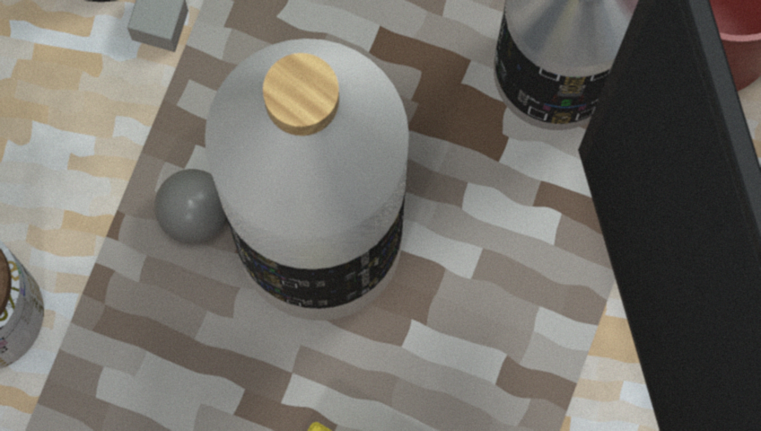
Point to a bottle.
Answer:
(311,175)

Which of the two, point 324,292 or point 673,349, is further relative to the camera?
point 324,292

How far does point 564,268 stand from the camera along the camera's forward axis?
114.6 centimetres

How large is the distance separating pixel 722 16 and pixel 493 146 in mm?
146

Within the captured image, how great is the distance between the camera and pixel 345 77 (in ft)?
2.904

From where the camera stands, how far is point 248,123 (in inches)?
34.72

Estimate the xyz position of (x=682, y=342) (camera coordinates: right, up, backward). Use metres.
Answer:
(0.125, -0.052, -0.882)

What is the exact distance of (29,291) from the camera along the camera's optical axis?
1087mm

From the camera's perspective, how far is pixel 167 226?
1.120m

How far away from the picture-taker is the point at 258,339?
113.7cm

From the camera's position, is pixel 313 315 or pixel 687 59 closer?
pixel 687 59

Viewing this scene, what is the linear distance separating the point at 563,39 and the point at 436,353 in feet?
0.661

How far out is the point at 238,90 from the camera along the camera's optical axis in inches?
35.49

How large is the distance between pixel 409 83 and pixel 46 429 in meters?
0.270

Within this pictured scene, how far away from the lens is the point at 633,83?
2.770 feet

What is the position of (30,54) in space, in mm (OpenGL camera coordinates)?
(-192, 88, -1171)

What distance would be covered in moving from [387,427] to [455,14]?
0.230m
